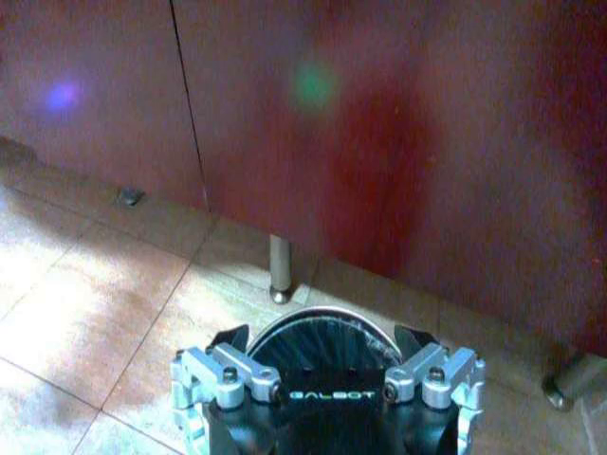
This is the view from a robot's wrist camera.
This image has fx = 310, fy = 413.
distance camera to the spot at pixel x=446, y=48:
32.3 centimeters
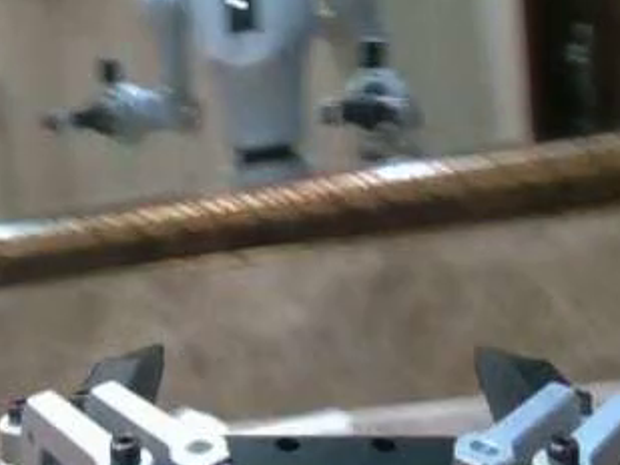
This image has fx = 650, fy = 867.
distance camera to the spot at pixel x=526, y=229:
60.6 centimeters
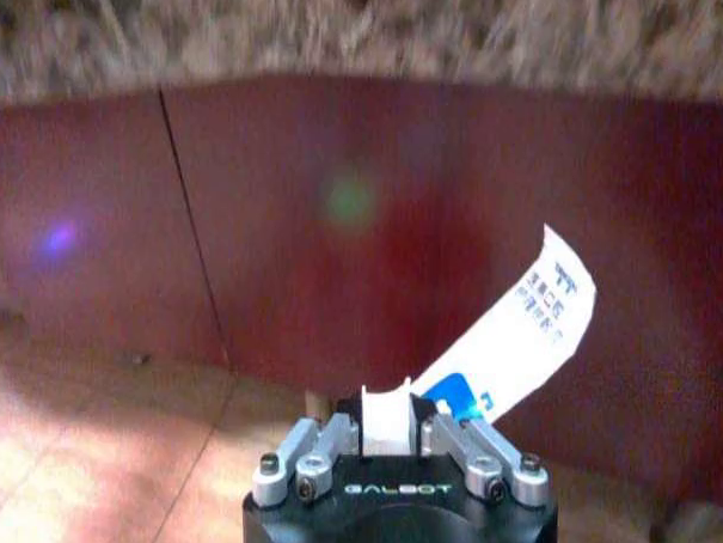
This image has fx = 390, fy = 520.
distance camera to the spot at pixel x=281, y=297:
52.3 centimeters
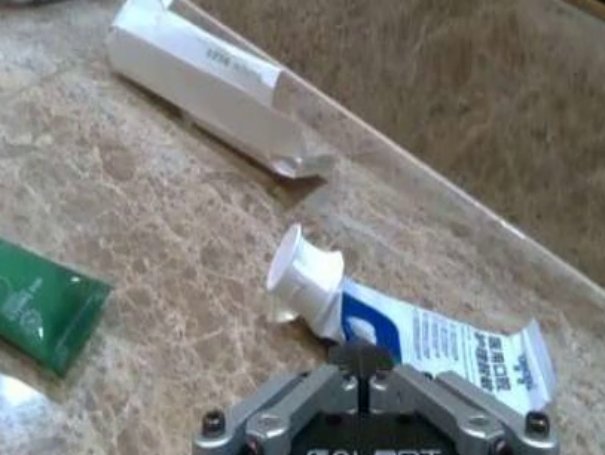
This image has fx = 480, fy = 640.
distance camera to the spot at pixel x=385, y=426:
13.0 centimeters
